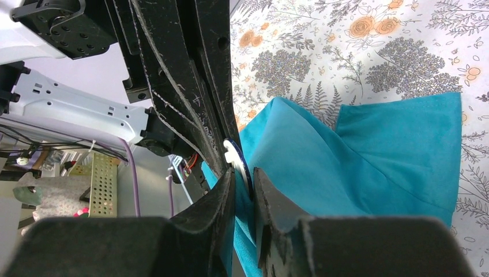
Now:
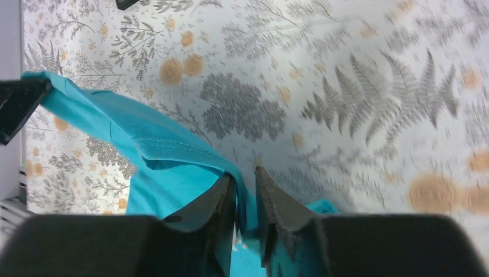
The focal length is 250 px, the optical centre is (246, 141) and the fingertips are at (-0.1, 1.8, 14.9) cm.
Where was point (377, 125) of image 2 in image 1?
out of view
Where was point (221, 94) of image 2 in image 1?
[400, 56]
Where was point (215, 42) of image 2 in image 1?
[423, 12]
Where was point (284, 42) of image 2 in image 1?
out of view
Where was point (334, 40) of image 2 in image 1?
out of view
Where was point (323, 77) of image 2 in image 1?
out of view
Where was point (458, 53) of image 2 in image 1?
out of view
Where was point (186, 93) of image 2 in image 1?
[365, 47]
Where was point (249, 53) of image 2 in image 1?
[454, 28]
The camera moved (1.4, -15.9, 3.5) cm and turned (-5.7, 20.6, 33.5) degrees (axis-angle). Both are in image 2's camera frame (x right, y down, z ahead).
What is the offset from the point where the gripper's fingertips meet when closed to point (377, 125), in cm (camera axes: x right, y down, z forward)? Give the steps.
Match in image 1: out of view, so can't triangulate
Depth: about 27.4 cm
Right of the camera = (x - centre x) * depth / focal length = (377 - 246) * 27.4 / 250 = 14.4 cm
Down from the camera = (y - centre y) * depth / focal length = (125 - 141) * 27.4 / 250 = -1.8 cm
From the fingertips = (right, down, depth) - fingertips = (14.4, -1.8, 27.4) - (-0.1, 1.8, 14.9) = (14.5, -3.6, 12.5) cm
Between the fingers? no
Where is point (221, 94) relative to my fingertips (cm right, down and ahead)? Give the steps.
Match in image 1: (400, 56)
Lens distortion: small
Corrected for the turn = (400, 56) rotated by (5.7, -20.6, -33.5) degrees = (232, -5)
Disparity in y = -5 - 94 = -99 px
Pixels from centre = -5 - 141 = -146 px
Depth = (focal length * move down - pixels from centre * move ahead) / disparity = (250 * (-15.9) - (-146) * 3.5) / (-99) = (-3975 - (-511)) / (-99) = -3464 / (-99) = 35.0 cm
Right of the camera = (x - centre x) * depth / focal length = (221 - 246) * 35.0 / 250 = -3.5 cm
Down from the camera = (y - centre y) * depth / focal length = (94 - 141) * 35.0 / 250 = -6.6 cm
From the fingertips = (right, down, depth) - fingertips = (-3.5, -6.6, 35.0) - (-0.1, 1.8, 14.9) = (-3.4, -8.4, 20.1) cm
Between the fingers? no
